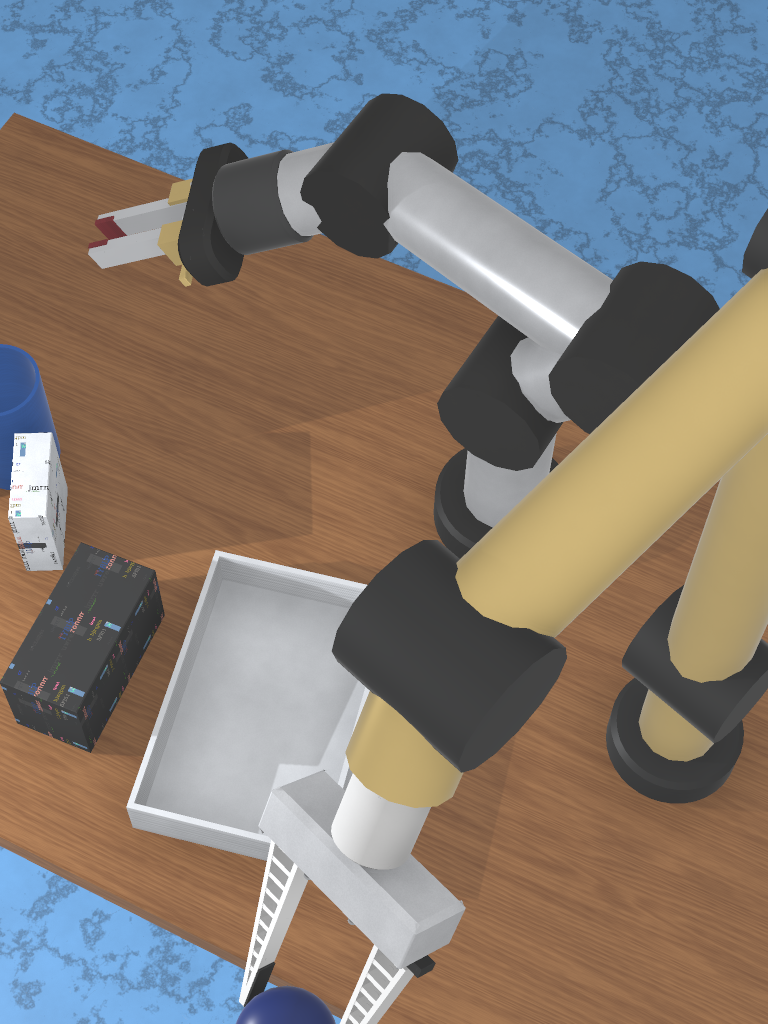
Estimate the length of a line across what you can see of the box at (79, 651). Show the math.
True size ≈ 14.3 cm
Opposite edges: (37, 731), (129, 561)
Size in the image = √((129 − 37)² + (731 − 561)²) = 193 px
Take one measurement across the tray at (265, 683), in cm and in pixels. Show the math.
True size ≈ 21.9 cm
Opposite edges: (224, 849), (294, 568)
Size in the image = √((294 − 224)² + (849 − 568)²) = 290 px
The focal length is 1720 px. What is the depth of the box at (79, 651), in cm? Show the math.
Distance = focal length × true size ÷ size in the image = 1720 × 14.3 ÷ 193 = 127.4 cm
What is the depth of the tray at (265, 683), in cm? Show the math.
Distance = focal length × true size ÷ size in the image = 1720 × 21.9 ÷ 290 = 129.9 cm
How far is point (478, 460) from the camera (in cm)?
127.8
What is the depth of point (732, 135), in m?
2.477
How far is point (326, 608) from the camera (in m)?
1.337
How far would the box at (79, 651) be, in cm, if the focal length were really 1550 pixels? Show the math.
Distance = focal length × true size ÷ size in the image = 1550 × 14.3 ÷ 193 = 114.8 cm
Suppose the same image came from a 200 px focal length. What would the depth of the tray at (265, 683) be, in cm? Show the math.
Distance = focal length × true size ÷ size in the image = 200 × 21.9 ÷ 290 = 15.1 cm
